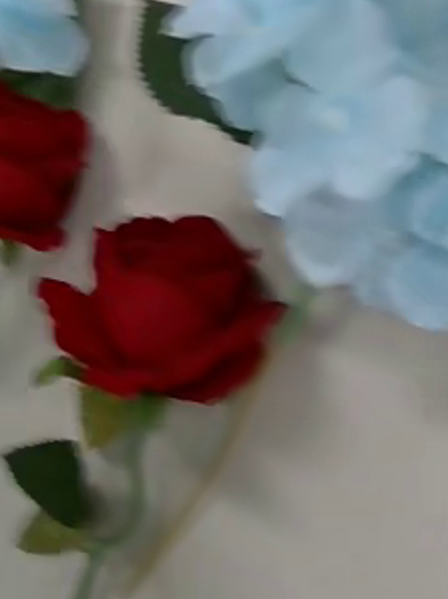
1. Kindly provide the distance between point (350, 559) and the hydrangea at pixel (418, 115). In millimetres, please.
Straight line: 166 mm.
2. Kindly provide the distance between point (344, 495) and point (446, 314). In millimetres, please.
Straight line: 96 mm.
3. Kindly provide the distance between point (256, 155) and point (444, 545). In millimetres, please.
Straight line: 147 mm.
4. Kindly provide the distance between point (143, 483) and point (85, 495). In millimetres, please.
Straight line: 26 mm.
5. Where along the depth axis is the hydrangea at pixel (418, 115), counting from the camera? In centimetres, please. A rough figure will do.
Somewhere near 20 cm.
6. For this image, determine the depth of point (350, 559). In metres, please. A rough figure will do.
About 0.28 m.
